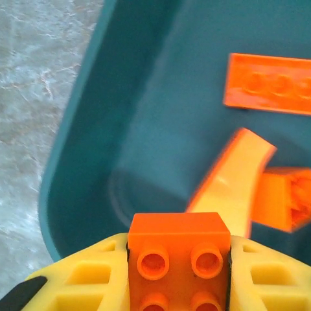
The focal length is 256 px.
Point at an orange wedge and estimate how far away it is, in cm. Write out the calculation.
Position in the image: (287, 197)
Endpoints: (283, 168), (283, 230)
Size in the image = 230 - 168 = 62 px
Physical size ~ 3.6 cm
Distance = focal length * physical size / size in the image = 256 * 3.6 / 62 = 14.9 cm
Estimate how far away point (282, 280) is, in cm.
7.0
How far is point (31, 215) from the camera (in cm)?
20.5
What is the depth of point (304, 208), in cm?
15.4
